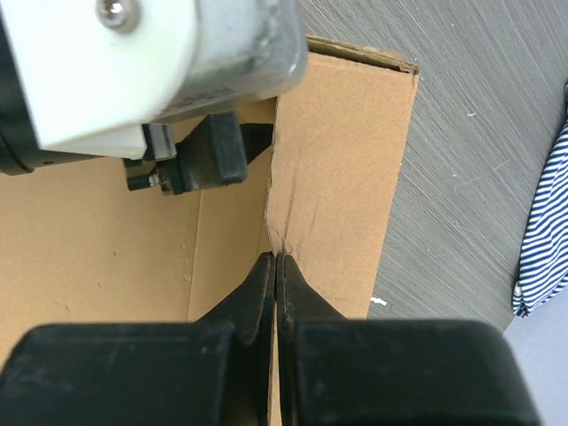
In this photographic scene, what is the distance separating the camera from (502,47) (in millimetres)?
396

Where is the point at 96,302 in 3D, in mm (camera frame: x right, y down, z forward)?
(-142, 66, 268)

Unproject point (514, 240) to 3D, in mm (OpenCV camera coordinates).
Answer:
(342, 35, 502)

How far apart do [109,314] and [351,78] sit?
253 millimetres

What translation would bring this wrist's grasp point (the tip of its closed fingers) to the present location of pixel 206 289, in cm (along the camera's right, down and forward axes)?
(-5.6, 4.1, 13.1)

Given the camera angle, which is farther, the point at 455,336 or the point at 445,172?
the point at 445,172

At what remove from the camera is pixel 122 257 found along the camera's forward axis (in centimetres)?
26.2

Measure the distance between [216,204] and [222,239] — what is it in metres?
0.028

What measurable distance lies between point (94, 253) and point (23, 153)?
0.158 metres

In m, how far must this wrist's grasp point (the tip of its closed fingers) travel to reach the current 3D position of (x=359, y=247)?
0.039

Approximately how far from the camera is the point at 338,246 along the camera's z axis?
151 mm

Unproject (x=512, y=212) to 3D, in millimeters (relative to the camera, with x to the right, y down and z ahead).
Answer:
(327, -6, 483)

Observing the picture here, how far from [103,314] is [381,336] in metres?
0.290

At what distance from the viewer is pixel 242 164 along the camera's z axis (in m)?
0.113

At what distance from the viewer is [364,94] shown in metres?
0.136

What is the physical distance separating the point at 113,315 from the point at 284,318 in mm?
246

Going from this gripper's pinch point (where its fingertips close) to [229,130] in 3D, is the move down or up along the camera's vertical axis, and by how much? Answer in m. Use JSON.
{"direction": "up", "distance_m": 0.045}

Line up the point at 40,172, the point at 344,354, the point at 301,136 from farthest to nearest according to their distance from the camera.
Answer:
the point at 40,172
the point at 301,136
the point at 344,354

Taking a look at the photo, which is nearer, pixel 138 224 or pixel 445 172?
pixel 138 224

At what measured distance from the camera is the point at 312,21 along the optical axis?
0.302m

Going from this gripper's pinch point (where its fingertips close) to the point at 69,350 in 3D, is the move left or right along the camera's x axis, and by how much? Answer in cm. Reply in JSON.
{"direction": "left", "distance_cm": 1.8}

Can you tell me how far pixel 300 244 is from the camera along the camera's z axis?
0.145 m

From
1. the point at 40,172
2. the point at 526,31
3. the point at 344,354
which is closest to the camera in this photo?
the point at 344,354

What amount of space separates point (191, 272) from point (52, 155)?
0.168 metres

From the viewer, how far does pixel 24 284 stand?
0.251 meters

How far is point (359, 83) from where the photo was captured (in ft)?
0.439

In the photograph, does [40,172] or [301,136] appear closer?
[301,136]
